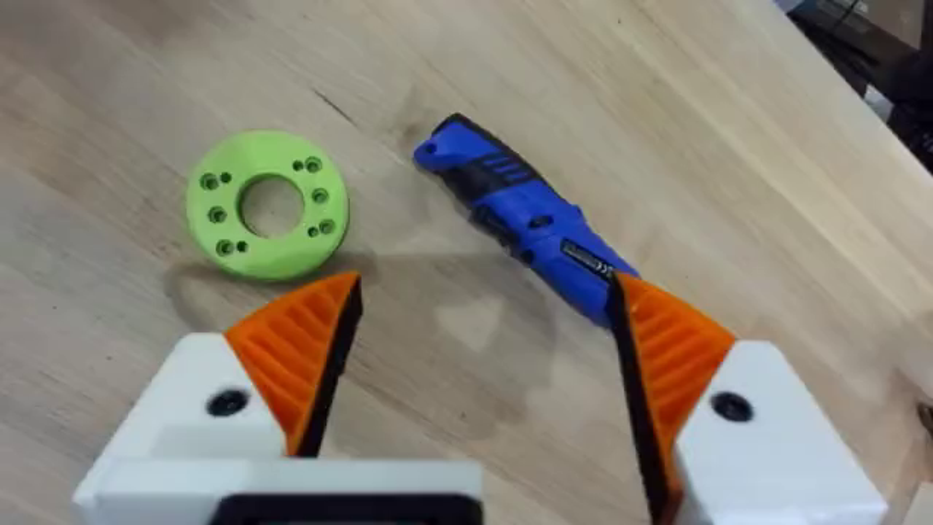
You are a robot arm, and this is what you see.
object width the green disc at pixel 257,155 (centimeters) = 8.6
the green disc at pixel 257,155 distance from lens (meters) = 0.305
